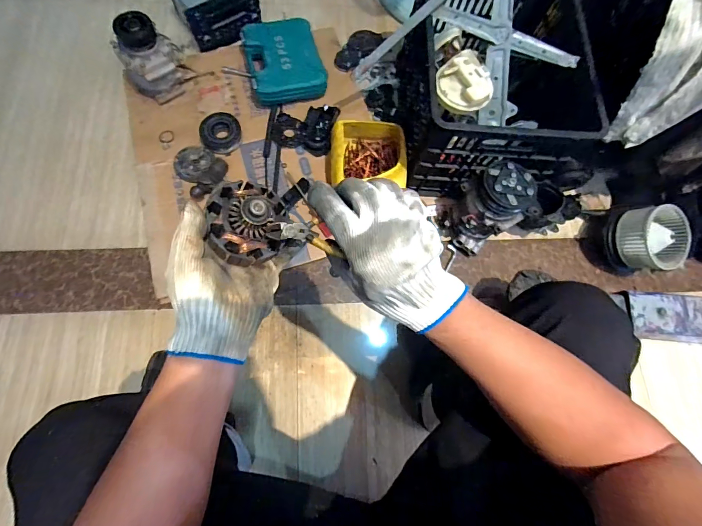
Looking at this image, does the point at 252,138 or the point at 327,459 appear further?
the point at 252,138

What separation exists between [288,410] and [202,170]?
0.620 m

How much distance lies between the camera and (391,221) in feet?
1.023

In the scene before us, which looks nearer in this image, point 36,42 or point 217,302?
point 217,302

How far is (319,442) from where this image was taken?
2.468ft

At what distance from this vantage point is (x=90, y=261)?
81.7 centimetres

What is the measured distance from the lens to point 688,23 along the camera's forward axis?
608 millimetres

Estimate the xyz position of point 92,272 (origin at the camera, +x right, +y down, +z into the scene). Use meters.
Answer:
(-0.618, 0.023, 0.811)

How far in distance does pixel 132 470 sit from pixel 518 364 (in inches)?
12.57

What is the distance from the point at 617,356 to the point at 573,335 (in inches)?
1.96

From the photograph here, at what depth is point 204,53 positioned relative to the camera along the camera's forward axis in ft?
3.355

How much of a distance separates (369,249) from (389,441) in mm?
615

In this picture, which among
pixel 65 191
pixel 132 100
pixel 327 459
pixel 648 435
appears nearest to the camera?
pixel 648 435

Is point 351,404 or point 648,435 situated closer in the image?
point 648,435

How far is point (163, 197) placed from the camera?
879mm

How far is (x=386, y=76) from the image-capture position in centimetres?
104.3

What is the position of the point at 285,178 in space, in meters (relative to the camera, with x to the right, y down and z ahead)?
(-0.175, -0.221, 0.918)

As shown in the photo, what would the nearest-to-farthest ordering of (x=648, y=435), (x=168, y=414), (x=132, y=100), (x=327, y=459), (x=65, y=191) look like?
1. (x=168, y=414)
2. (x=648, y=435)
3. (x=327, y=459)
4. (x=65, y=191)
5. (x=132, y=100)

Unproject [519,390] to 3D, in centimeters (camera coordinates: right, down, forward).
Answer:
(14.5, 11.0, 31.9)

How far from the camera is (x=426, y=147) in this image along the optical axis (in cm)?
79.3

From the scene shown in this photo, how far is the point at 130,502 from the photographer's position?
24.8 cm

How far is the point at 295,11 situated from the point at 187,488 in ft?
4.325

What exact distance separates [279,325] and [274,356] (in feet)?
0.232
